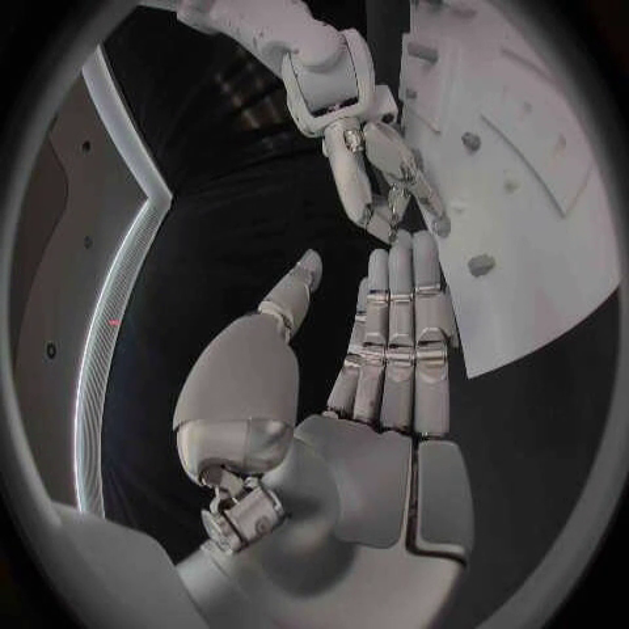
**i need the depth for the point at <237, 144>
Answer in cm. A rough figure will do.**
108 cm

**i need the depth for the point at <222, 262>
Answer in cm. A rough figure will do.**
85 cm

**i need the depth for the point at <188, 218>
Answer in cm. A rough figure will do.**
106 cm

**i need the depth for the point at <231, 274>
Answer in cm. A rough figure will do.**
82 cm

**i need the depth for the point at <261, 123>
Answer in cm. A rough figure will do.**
101 cm

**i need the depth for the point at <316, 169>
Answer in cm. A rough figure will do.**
117 cm

